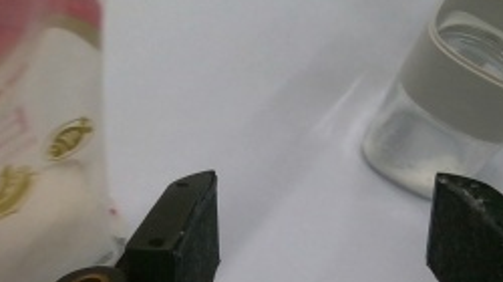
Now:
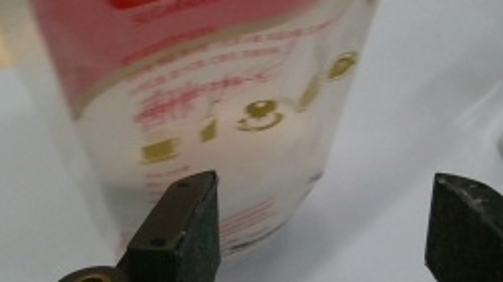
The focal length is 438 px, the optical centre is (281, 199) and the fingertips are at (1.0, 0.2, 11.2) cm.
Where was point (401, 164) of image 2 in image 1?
[264, 178]
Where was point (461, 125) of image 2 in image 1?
[321, 132]
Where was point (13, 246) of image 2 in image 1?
out of view
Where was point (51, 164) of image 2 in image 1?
out of view
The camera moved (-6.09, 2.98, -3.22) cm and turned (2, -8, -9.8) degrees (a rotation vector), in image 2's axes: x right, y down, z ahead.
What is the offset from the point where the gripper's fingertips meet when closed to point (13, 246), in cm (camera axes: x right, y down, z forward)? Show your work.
Match in image 1: out of view, so can't triangulate
Estimated depth ≈ 23.0 cm
Right of the camera = (x − centre x) × depth / focal length = (13 − 281) × 23.0 / 438 = -14.1 cm
Down from the camera = (y − centre y) × depth / focal length = (246 − 199) × 23.0 / 438 = 2.5 cm
Offset = (right, down, depth) − fingertips = (-14.1, 2.5, 23.0) − (1.0, 0.2, 11.2) = (-15.1, 2.3, 11.8) cm
Between the fingers? no
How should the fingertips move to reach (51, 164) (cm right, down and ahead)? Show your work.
Match in image 1: out of view, so can't triangulate
Estimated depth ≈ 25.6 cm
Right of the camera ≈ -13.6 cm
Down from the camera ≈ -2.1 cm
Offset = (right, down, depth) − fingertips = (-13.6, -2.1, 25.6) − (1.0, 0.2, 11.2) = (-14.6, -2.3, 14.4) cm
Between the fingers? no
